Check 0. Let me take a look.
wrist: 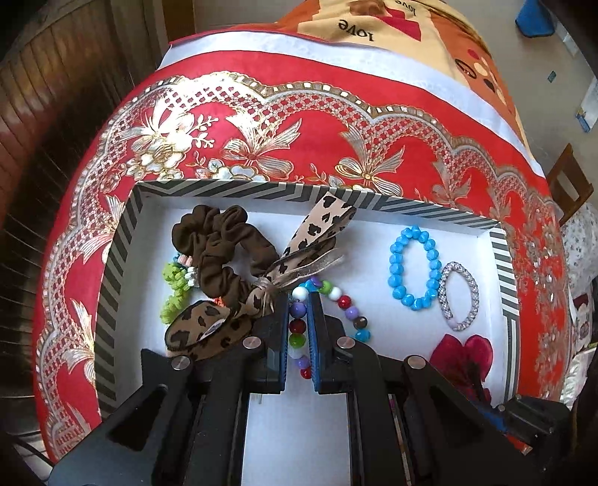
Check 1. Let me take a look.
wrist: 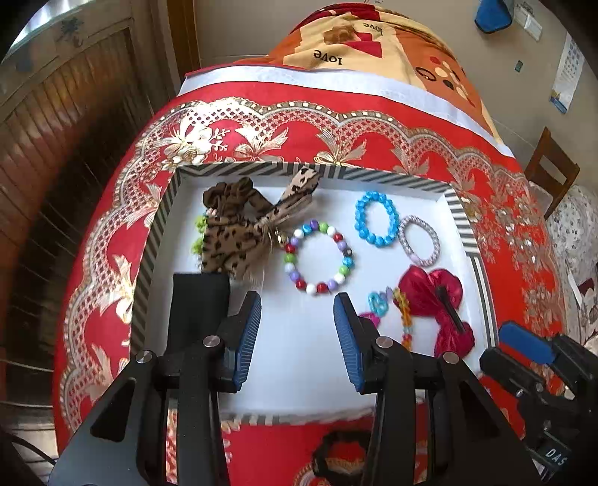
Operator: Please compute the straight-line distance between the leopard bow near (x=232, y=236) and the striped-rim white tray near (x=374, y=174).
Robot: 16.7 cm
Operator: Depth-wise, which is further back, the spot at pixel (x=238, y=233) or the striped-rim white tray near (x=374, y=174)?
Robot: The striped-rim white tray near (x=374, y=174)
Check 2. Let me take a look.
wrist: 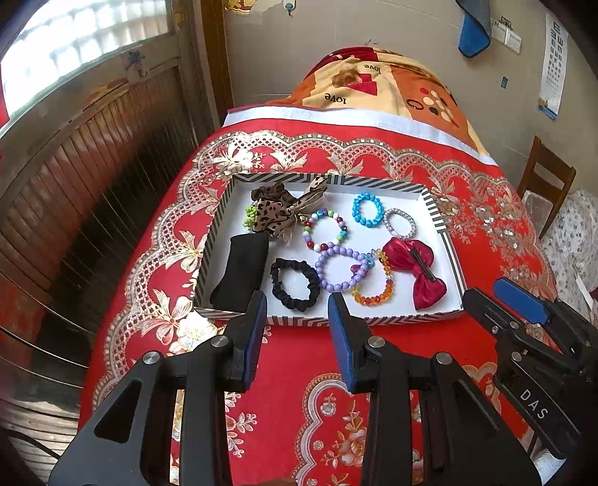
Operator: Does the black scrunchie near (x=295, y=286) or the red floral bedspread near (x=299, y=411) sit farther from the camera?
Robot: The black scrunchie
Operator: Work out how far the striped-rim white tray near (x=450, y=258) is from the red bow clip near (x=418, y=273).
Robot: 6.1 cm
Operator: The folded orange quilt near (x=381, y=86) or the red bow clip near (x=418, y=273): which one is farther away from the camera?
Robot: The folded orange quilt
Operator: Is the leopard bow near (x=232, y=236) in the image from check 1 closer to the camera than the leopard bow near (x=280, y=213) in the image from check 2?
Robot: Yes
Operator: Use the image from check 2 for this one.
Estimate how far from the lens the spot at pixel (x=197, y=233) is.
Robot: 33.2 cm
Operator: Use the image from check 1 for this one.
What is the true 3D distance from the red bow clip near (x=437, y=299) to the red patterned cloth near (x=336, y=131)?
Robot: 24.4 cm
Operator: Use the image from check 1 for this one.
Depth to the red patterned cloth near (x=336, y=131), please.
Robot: 28.6 cm
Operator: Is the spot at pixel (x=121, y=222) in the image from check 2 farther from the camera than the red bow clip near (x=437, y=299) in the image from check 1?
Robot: Yes
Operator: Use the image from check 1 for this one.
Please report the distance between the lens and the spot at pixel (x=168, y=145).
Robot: 28.0 cm
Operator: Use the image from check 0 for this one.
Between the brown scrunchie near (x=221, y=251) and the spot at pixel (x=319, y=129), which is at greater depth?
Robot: The spot at pixel (x=319, y=129)
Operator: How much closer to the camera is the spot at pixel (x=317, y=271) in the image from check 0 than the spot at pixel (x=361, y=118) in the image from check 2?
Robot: 29.9 cm
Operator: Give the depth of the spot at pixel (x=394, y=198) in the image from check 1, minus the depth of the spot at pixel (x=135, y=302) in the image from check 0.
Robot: 13.2 cm
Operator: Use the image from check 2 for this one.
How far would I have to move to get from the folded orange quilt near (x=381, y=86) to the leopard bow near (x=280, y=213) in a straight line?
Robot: 47.4 cm
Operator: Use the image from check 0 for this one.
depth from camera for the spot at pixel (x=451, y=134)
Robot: 20.8 cm
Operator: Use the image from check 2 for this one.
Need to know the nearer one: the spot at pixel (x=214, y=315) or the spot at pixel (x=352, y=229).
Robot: The spot at pixel (x=214, y=315)
